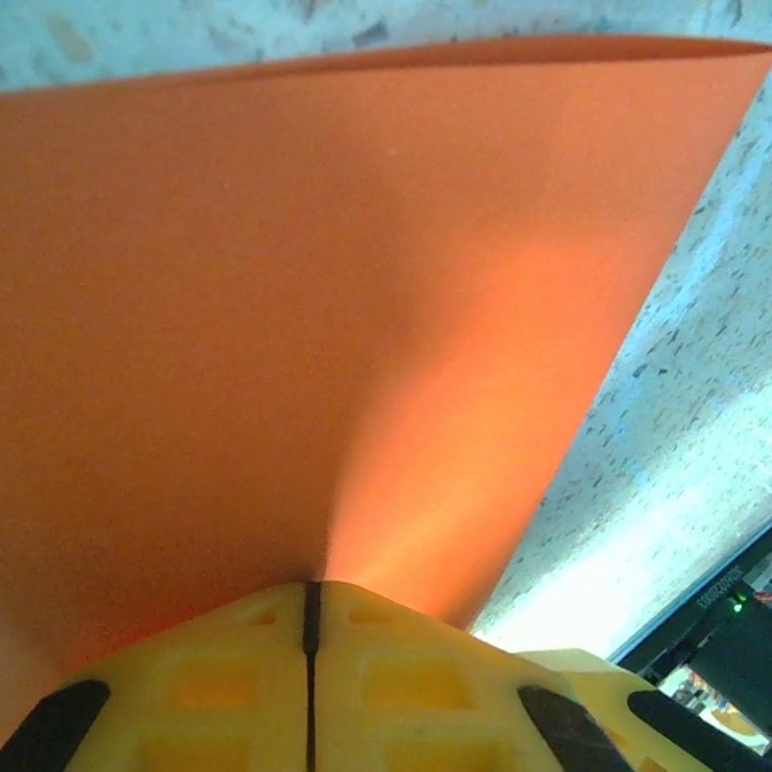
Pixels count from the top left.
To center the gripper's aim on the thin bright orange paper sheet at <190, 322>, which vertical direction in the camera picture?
up
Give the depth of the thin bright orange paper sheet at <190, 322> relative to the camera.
0.054m
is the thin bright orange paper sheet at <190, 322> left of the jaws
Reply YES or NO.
YES
